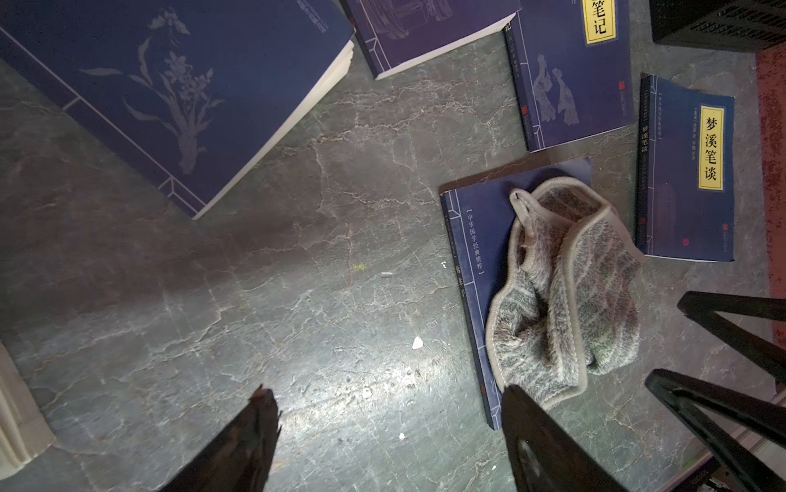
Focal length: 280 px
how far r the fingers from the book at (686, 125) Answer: Around 44.9 centimetres, I'd say.
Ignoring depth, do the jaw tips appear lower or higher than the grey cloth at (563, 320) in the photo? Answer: In the photo, the jaw tips appear lower than the grey cloth at (563, 320).
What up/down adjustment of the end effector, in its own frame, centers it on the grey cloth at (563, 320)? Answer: It's 5.3 centimetres down in the gripper's frame.
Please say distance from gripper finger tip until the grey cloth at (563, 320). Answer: That's about 17.2 centimetres.
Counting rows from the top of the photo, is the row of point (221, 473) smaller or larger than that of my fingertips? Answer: The row number is larger for point (221, 473).
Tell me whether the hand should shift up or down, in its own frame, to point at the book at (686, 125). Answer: The gripper should go up.
